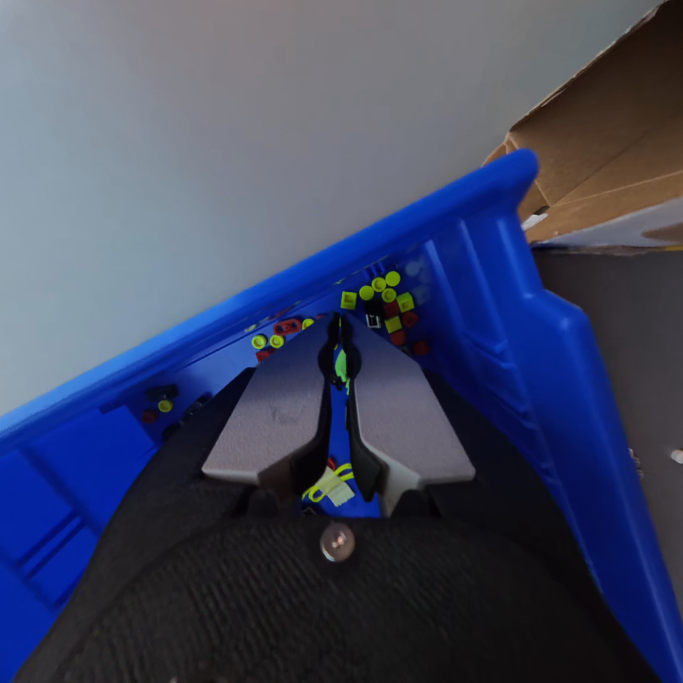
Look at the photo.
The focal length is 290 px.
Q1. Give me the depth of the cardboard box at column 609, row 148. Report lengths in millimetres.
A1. About 139 millimetres.

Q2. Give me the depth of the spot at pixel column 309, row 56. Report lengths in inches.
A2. It's about 5.3 inches away.

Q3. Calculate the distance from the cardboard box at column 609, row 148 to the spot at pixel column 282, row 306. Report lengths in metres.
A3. Around 0.182 metres, point to point.

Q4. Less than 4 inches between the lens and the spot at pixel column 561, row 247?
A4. yep

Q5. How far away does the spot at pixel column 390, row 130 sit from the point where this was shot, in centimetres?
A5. Approximately 14.1 centimetres.

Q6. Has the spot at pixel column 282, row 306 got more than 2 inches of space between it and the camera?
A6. yep

